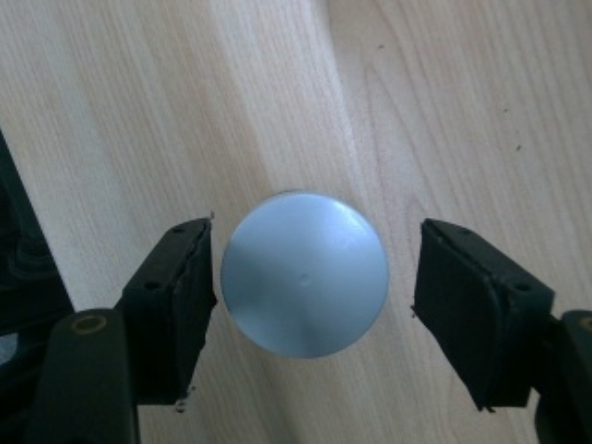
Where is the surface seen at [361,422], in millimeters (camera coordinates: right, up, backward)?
(25, -78, -156)

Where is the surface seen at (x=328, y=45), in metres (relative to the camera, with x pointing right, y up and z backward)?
(0.011, 0.062, -0.142)

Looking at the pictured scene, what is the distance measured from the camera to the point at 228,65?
0.464 feet

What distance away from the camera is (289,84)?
0.468 feet

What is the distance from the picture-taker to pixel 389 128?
5.72 inches

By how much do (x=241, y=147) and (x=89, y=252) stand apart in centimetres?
6.9

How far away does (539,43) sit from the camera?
143 millimetres

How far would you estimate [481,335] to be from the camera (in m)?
0.075

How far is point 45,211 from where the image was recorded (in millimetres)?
145

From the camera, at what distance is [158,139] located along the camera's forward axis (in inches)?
5.65

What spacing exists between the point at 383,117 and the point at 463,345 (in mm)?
89

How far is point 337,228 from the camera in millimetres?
94

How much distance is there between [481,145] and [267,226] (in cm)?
9.4

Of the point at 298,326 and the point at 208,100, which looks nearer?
the point at 298,326

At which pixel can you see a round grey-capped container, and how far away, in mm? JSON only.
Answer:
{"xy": [304, 274], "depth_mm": 95}

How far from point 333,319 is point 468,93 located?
3.91 inches

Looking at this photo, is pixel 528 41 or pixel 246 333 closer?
pixel 246 333
